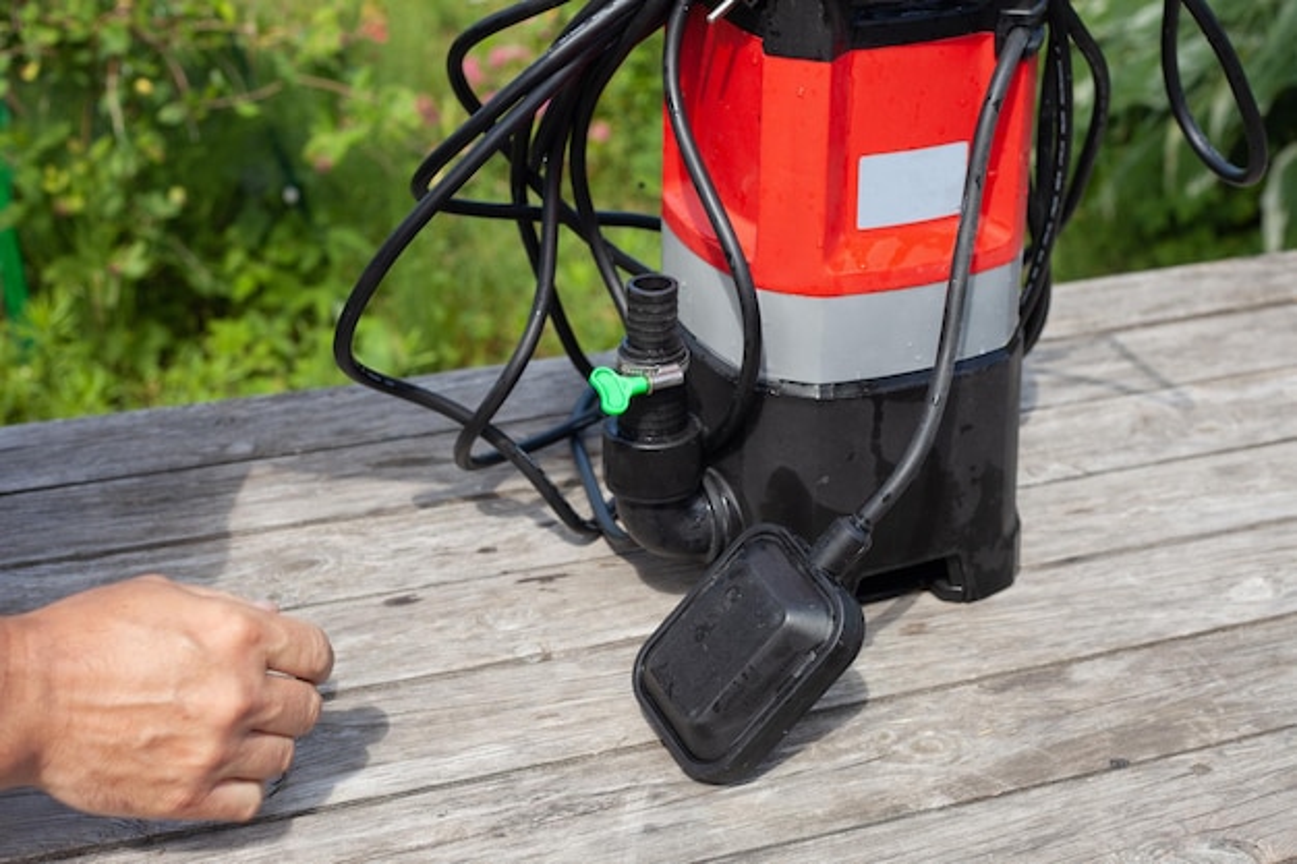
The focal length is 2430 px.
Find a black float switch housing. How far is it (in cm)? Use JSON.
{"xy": [746, 655], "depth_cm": 105.1}
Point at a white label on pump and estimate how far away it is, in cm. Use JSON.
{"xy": [910, 185], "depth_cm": 108.3}
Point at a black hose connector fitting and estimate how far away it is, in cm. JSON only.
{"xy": [664, 440], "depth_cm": 113.3}
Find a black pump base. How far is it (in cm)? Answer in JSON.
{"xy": [862, 448], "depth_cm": 112.2}
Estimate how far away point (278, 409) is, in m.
1.370
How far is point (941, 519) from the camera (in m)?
1.151
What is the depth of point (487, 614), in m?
1.185
